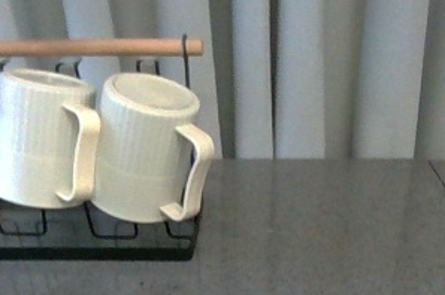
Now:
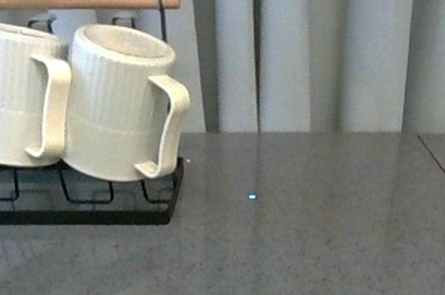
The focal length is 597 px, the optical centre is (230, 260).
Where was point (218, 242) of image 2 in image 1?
[240, 279]
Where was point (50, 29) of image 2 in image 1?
[77, 72]
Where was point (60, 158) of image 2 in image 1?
[88, 200]
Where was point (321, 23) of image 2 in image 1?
[336, 54]
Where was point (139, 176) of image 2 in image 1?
[164, 218]
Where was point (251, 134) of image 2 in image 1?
[267, 162]
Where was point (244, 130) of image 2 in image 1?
[259, 157]
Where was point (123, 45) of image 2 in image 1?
[150, 96]
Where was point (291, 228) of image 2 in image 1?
[309, 265]
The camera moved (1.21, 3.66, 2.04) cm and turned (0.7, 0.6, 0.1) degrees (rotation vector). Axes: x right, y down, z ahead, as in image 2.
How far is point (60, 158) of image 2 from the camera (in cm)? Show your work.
Match in image 1: (88, 200)
Lens distortion: small
Corrected for the turn = (88, 200) rotated by (-0.7, -0.6, -0.1) degrees = (81, 207)
Shift in y = 207 − 158 = 49 px
Pixels from centre = 207 − 260 = -53 px
Depth = (focal length × move down − pixels from centre × move ahead) / shift = (597 × 3.66 − (-53) × 2.04) / 49 = (2185.02 − (-108.12)) / 49 = 2293.14 / 49 = 46.8 cm
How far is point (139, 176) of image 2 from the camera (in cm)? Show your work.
Match in image 1: (164, 218)
Lens distortion: small
Corrected for the turn = (164, 218) rotated by (-0.7, -0.6, -0.1) degrees = (158, 225)
Shift in y = 225 − 176 = 49 px
Pixels from centre = 225 − 260 = -35 px
Depth = (focal length × move down − pixels from centre × move ahead) / shift = (597 × 3.66 − (-35) × 2.04) / 49 = (2185.02 − (-71.4)) / 49 = 2256.42 / 49 = 46.0 cm
